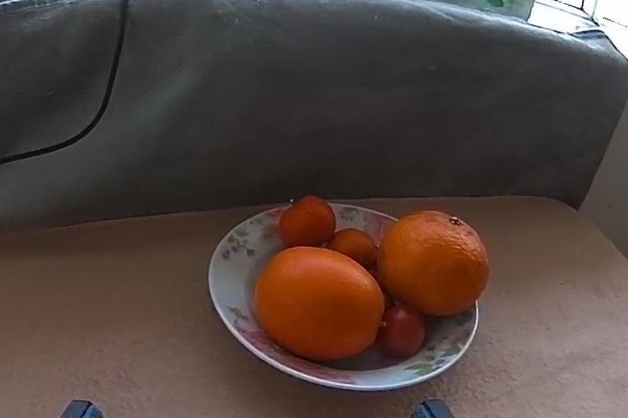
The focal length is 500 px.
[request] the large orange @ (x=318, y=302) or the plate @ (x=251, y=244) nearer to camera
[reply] large orange
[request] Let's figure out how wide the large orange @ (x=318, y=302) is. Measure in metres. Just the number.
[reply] 0.073
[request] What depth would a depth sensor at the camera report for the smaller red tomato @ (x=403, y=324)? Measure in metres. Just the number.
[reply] 0.284
